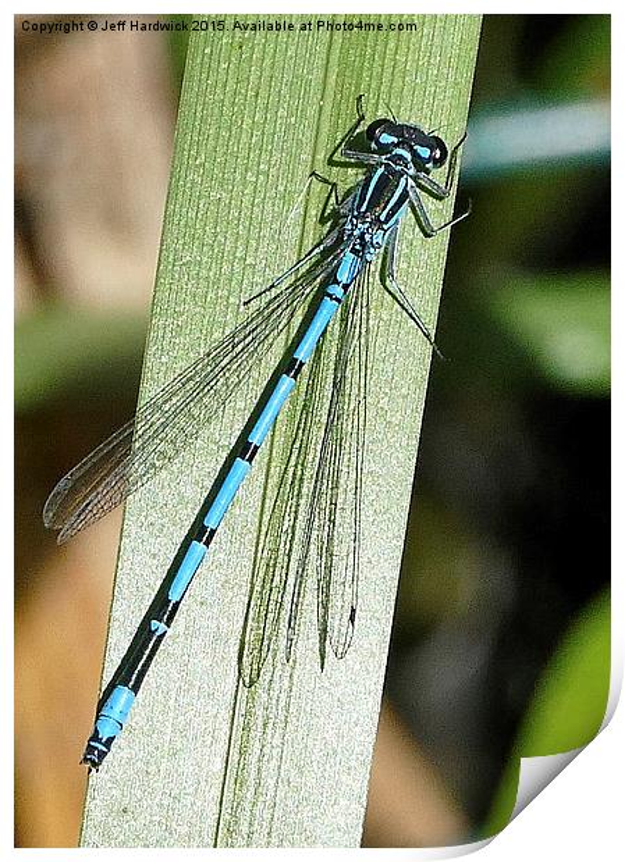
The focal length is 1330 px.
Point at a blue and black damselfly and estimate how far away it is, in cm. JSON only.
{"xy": [327, 453], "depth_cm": 6.3}
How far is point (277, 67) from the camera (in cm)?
6.2
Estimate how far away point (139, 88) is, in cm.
6.2
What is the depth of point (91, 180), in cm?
6.2
